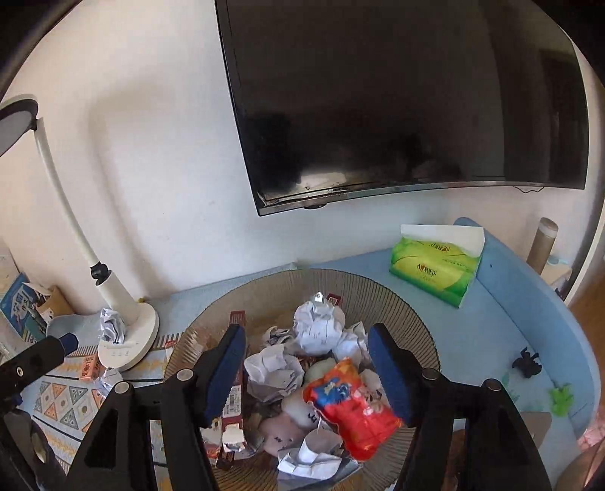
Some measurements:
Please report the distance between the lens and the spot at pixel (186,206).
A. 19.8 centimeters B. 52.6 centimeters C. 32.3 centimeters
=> C.
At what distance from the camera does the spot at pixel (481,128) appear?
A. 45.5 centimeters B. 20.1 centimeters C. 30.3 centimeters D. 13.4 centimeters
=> B.
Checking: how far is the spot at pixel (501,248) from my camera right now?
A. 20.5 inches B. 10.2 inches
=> B.
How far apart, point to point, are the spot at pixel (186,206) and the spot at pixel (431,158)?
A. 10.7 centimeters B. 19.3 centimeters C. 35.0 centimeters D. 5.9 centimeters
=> C.
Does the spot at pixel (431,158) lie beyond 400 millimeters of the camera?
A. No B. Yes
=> A.
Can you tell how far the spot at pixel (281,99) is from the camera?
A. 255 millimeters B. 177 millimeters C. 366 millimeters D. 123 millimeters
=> B.
